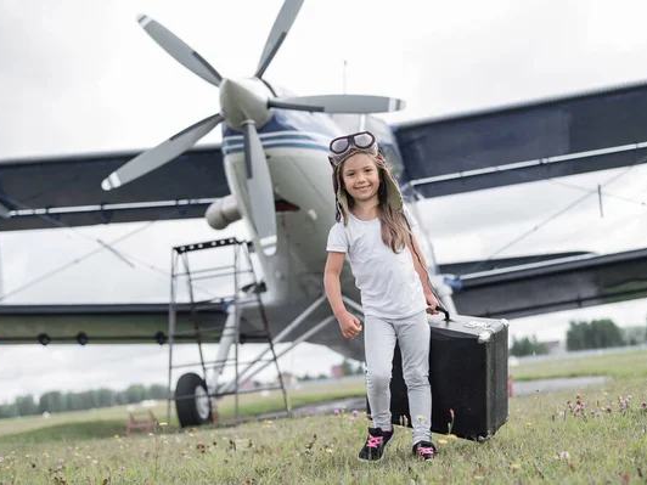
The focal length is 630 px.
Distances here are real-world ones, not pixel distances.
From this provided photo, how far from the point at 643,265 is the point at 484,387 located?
822cm

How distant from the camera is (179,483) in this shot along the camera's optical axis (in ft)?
7.95

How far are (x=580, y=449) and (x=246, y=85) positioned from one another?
5.52 m

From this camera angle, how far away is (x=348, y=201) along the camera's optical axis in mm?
2815

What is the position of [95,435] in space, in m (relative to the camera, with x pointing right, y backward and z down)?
(-3.15, -8.69, 2.67)

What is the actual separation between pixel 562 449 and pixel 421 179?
849 centimetres

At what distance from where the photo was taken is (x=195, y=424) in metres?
7.90

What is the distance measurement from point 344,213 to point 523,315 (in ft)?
30.4

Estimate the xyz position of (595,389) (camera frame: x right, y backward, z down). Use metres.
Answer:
(2.62, -6.01, 1.42)

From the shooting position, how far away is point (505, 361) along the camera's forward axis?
2834mm

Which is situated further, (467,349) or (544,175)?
(544,175)

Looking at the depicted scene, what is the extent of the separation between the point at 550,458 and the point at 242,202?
19.3ft

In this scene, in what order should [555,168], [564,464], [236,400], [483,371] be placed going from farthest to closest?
[555,168], [236,400], [483,371], [564,464]

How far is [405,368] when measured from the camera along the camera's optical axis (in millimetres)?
2704

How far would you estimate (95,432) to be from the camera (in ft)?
31.8

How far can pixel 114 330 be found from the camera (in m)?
10.9

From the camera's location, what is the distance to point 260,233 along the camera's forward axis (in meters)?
6.98

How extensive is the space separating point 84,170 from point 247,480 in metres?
8.64

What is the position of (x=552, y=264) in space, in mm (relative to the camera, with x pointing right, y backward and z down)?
(3427, -9326, 327)

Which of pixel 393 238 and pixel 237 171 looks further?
pixel 237 171

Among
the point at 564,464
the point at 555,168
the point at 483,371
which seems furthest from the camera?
the point at 555,168

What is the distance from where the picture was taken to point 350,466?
2526 mm

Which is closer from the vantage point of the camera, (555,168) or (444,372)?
(444,372)
